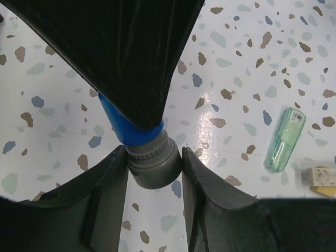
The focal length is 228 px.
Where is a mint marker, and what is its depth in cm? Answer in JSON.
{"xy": [285, 139], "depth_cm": 27.6}
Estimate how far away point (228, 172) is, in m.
0.27
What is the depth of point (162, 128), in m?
0.12
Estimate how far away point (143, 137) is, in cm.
11.6
